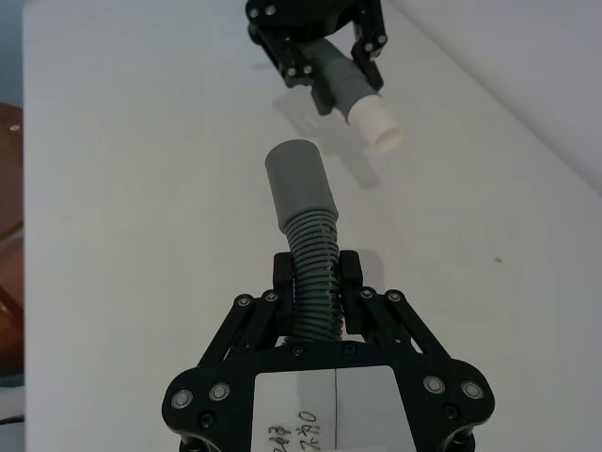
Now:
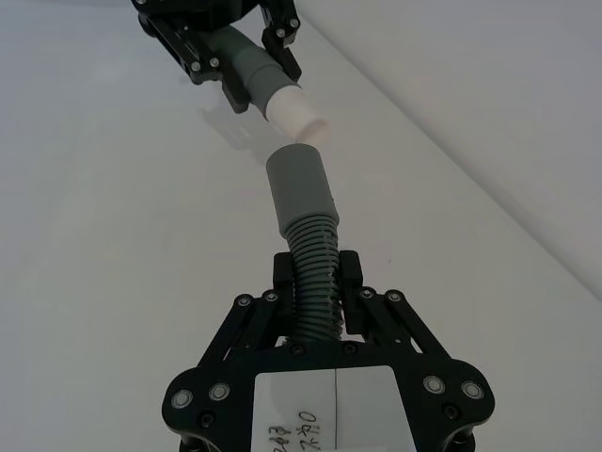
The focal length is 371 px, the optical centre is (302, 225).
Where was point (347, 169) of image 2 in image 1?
[446, 144]
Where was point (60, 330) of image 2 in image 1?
[206, 265]
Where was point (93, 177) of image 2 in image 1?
[220, 142]
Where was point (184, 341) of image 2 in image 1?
hidden
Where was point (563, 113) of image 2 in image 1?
out of view
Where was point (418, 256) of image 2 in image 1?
[519, 227]
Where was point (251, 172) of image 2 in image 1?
[358, 144]
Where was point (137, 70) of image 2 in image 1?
[248, 50]
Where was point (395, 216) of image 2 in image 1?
[495, 189]
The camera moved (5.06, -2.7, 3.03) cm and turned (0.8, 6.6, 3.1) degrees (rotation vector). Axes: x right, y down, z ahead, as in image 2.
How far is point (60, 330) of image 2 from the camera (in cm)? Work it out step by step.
In image 1: (206, 265)
Lens distortion: small
Corrected for the turn = (206, 265) rotated by (-0.8, -6.6, -3.1) degrees = (161, 278)
Parallax in x = 161 - 60 = 101 px
Pixels from centre = 161 - 302 = -141 px
Depth = (focal length * move right - pixels from centre * move ahead) / parallax = (371 * 5.06 - (-141) * 3.03) / 101 = (1877.26 - (-427.23)) / 101 = 2304.49 / 101 = 22.8 cm
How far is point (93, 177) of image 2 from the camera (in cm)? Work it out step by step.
In image 1: (220, 142)
Lens distortion: small
Corrected for the turn = (220, 142) rotated by (-0.8, -6.6, -3.1) degrees = (170, 151)
Parallax in x = 170 - 93 = 77 px
Pixels from centre = 170 - 302 = -132 px
Depth = (focal length * move right - pixels from centre * move ahead) / parallax = (371 * 5.06 - (-132) * 3.03) / 77 = (1877.26 - (-399.96)) / 77 = 2277.22 / 77 = 29.6 cm
